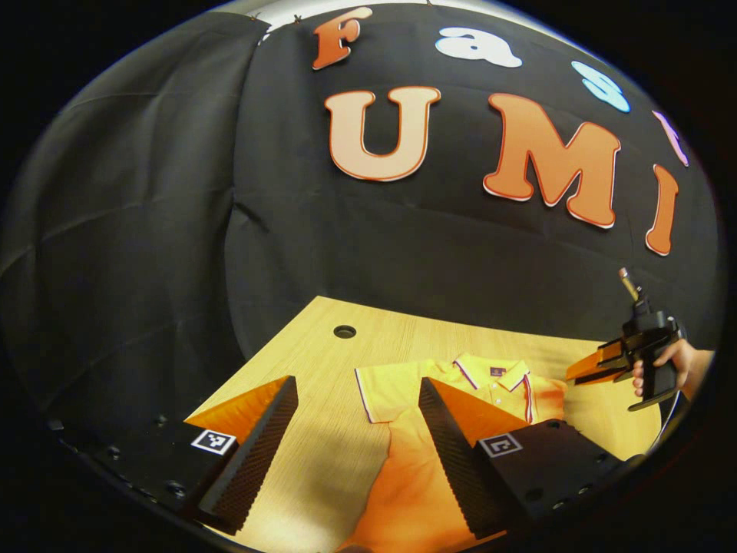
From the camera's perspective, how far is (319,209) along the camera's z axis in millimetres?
664

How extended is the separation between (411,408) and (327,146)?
2.451ft

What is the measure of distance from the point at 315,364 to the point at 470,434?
434 millimetres

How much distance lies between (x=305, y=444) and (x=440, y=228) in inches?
22.91

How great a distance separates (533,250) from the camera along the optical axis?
20.38 inches

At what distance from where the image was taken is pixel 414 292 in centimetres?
66.7

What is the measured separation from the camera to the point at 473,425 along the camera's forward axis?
0.087 metres

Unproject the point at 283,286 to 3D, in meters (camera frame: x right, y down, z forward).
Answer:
(-0.275, 0.035, 0.763)

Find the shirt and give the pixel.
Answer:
(405, 468)

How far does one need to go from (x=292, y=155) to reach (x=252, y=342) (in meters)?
0.727

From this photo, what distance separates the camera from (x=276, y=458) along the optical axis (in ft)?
0.775

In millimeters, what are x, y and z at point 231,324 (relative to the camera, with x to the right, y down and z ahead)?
(-467, 185, 731)

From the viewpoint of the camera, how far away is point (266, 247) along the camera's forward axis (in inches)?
27.91

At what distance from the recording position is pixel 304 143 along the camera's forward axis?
1.973 feet

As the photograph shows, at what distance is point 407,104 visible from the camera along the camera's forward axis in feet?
1.554

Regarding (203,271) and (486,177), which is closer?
(486,177)

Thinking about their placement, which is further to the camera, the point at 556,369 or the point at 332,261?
the point at 332,261
